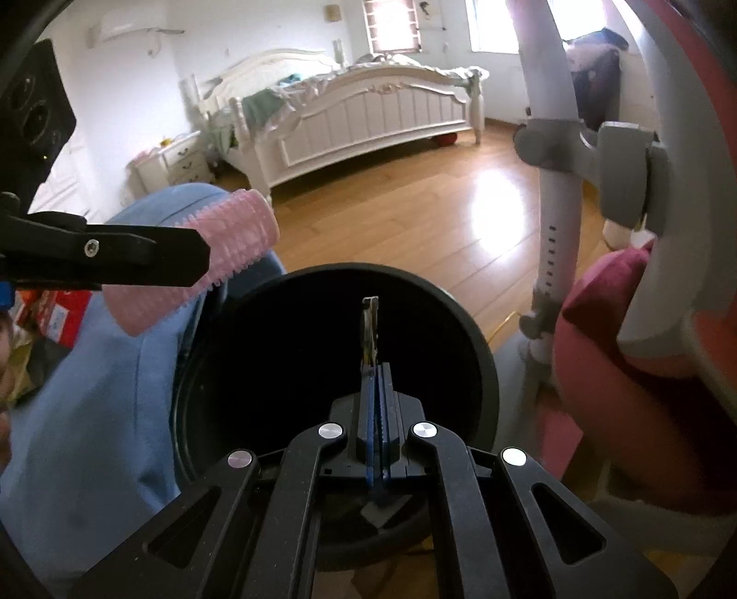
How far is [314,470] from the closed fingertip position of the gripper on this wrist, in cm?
6.8

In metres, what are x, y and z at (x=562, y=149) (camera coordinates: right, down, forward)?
(0.230, -0.189, 0.245)

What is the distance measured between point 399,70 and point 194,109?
2421mm

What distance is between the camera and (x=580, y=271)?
34.34 inches

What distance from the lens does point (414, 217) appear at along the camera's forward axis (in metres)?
1.25

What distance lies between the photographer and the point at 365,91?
135.3cm

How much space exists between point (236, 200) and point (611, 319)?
34.0 cm

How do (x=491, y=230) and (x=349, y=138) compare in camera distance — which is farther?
(x=349, y=138)

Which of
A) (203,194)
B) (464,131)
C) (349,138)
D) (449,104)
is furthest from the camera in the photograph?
(464,131)

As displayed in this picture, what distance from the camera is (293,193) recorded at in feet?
5.44

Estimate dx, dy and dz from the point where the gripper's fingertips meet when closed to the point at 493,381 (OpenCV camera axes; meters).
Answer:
(0.085, 0.016, 0.055)

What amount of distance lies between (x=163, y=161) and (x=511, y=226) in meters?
2.67

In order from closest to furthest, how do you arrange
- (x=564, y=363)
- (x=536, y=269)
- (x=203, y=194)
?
(x=203, y=194), (x=564, y=363), (x=536, y=269)

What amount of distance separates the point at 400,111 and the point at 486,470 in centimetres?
202.1

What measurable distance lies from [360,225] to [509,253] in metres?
0.66

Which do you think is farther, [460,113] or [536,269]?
[460,113]

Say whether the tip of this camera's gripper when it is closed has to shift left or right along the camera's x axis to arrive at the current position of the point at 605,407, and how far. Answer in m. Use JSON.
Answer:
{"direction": "right", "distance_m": 0.233}

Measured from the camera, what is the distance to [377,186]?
1546 millimetres

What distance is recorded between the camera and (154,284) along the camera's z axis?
0.228 feet

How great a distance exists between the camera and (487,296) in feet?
2.80

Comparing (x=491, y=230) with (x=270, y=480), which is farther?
(x=491, y=230)

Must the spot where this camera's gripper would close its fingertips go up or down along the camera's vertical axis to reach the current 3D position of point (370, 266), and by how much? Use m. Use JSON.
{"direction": "up", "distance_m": 0.078}

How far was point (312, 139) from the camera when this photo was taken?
1.38 metres

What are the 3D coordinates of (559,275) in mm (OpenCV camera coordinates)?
(304, -51, 384)

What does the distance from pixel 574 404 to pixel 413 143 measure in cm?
234.5

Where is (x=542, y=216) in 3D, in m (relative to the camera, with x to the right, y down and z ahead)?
(0.270, -0.142, 0.374)

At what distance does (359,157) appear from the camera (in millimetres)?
1974
